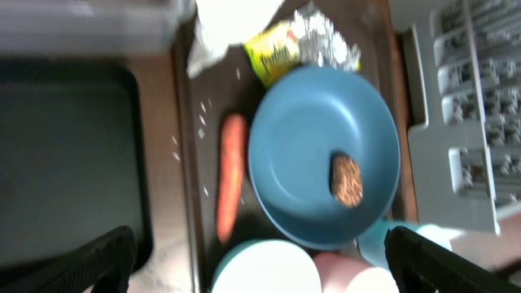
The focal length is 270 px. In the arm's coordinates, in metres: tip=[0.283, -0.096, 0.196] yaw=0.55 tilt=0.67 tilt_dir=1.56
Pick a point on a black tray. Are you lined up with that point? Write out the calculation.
Black tray: pixel (229, 94)
Spot straight below the gripper: (188, 194)
Offset right in the picture ≈ 0.041 m
Offset up in the picture ≈ 0.113 m
Picture right, in the arm's axes = (cos(yaw), sin(yaw)) = (cos(0.55), sin(0.55)) = (0.853, 0.523)
Picture up, in the arm's axes = (-sin(yaw), cos(yaw)) = (-0.523, 0.853)
Move = offset right * picture right + offset up * picture up = 0.041 * (0.853, 0.523) + 0.113 * (-0.523, 0.853) = (-0.024, 0.118) m
Target = tip + move = (0.283, -0.096) + (-0.024, 0.118) = (0.259, 0.022) m
Distance to move = sqrt((-0.024)^2 + 0.118^2) = 0.120 m
Lined up (within 0.02 m)? 0.120 >= 0.02, so no
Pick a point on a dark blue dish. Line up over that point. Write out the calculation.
Dark blue dish: pixel (324, 117)
Spot straight below the gripper: (188, 194)
Offset right in the picture ≈ 0.168 m
Offset up in the picture ≈ 0.096 m
Picture right, in the arm's axes = (cos(yaw), sin(yaw)) = (cos(0.55), sin(0.55)) = (0.853, 0.523)
Picture up, in the arm's axes = (-sin(yaw), cos(yaw)) = (-0.523, 0.853)
Move = offset right * picture right + offset up * picture up = 0.168 * (0.853, 0.523) + 0.096 * (-0.523, 0.853) = (0.093, 0.170) m
Target = tip + move = (0.283, -0.096) + (0.093, 0.170) = (0.376, 0.074) m
Distance to move = sqrt(0.093^2 + 0.170^2) = 0.194 m
Lined up to begin with (within 0.02 m)? 0.194 >= 0.02, so no
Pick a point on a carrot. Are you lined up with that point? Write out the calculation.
Carrot: pixel (234, 134)
Spot straight below the gripper: (188, 194)
Offset right in the picture ≈ 0.041 m
Offset up in the picture ≈ 0.064 m
Picture right, in the arm's axes = (cos(yaw), sin(yaw)) = (cos(0.55), sin(0.55)) = (0.853, 0.523)
Picture up, in the arm's axes = (-sin(yaw), cos(yaw)) = (-0.523, 0.853)
Move = offset right * picture right + offset up * picture up = 0.041 * (0.853, 0.523) + 0.064 * (-0.523, 0.853) = (0.002, 0.076) m
Target = tip + move = (0.283, -0.096) + (0.002, 0.076) = (0.285, -0.020) m
Distance to move = sqrt(0.002^2 + 0.076^2) = 0.076 m
Lined up (within 0.02 m)? 0.076 >= 0.02, so no
